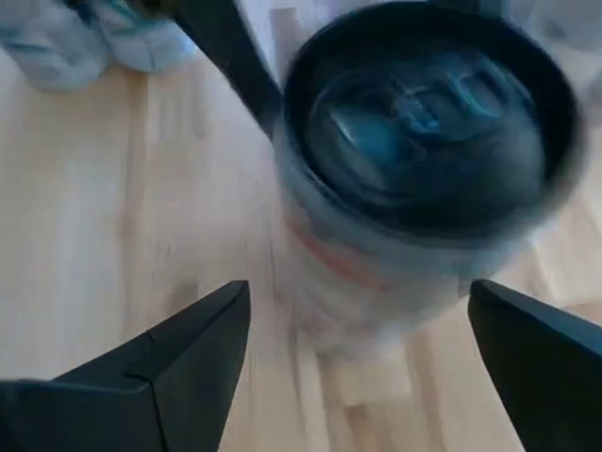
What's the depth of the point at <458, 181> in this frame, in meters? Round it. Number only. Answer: 0.10
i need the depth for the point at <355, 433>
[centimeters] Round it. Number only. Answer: 19
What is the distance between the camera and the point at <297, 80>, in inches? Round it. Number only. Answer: 4
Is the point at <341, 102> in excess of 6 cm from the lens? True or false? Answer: True
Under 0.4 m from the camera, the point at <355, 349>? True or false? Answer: True
